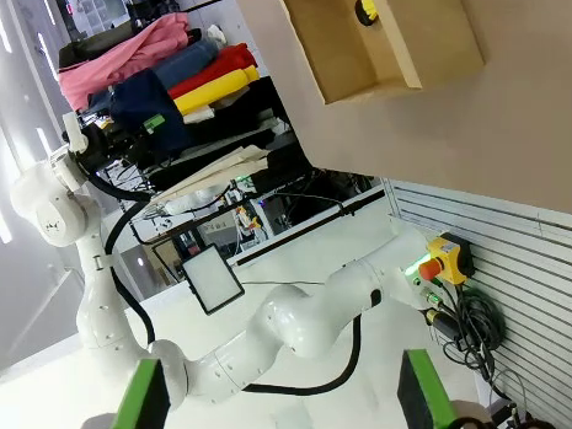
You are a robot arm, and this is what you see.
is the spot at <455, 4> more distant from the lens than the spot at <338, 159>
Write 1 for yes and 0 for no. 0
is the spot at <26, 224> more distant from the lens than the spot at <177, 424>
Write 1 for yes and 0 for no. 1
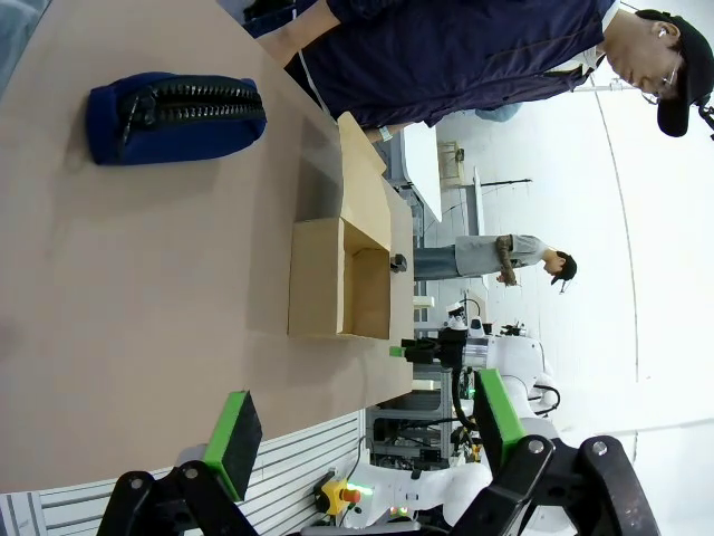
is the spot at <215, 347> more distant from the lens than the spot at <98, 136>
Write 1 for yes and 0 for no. 1
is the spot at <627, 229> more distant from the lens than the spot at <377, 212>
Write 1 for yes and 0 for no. 1
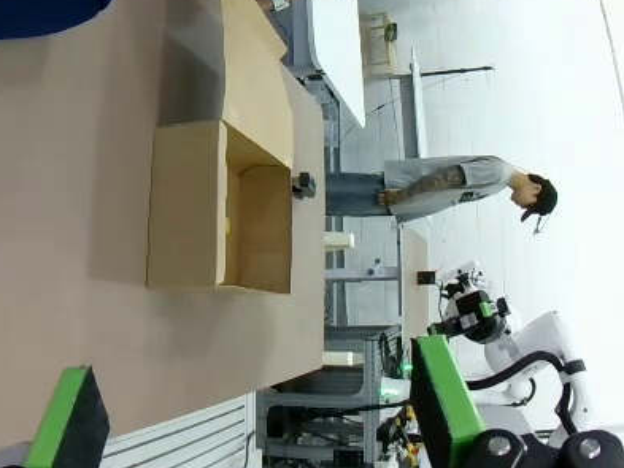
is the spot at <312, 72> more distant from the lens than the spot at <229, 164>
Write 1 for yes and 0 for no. 1
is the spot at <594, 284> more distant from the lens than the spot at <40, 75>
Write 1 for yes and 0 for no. 1
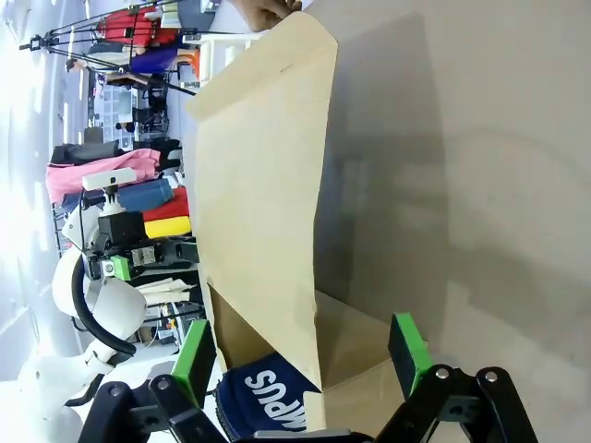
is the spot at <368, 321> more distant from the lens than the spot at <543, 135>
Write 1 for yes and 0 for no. 1
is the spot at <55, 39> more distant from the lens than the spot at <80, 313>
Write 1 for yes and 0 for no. 1
